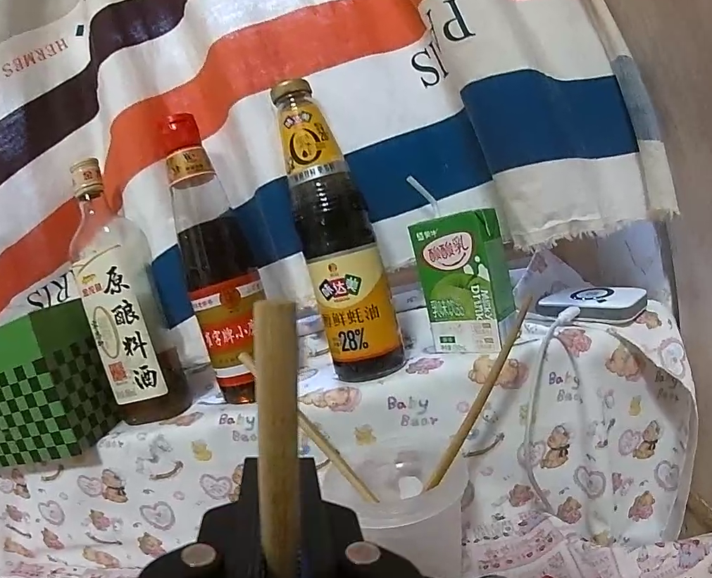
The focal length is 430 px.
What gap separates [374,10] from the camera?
0.337m

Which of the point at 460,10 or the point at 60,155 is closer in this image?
the point at 460,10

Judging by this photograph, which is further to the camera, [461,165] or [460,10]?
[461,165]

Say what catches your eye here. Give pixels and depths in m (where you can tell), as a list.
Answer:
- translucent cup (394, 531): 0.219 m
- cable (544, 342)
- green checked box (27, 391): 0.282 m
- green milk carton (463, 284): 0.326 m

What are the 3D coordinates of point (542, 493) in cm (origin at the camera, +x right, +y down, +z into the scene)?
(16.8, 16.4, 31.5)

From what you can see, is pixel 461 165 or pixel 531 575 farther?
pixel 461 165

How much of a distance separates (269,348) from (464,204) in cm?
32.6

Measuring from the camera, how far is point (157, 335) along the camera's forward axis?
0.348 metres

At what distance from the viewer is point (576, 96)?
0.920 feet

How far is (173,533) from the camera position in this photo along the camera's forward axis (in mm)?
320

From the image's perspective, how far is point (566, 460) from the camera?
0.316 meters

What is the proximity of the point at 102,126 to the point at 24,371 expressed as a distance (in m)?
0.266

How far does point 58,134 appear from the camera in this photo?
0.370 meters

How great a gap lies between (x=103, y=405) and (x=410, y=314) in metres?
0.310

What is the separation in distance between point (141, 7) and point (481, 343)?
17.83 inches

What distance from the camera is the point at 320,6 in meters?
0.327

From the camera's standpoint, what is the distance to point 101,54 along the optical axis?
1.085ft

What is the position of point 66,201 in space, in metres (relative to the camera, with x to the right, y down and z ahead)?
(-0.309, -0.109, 0.391)
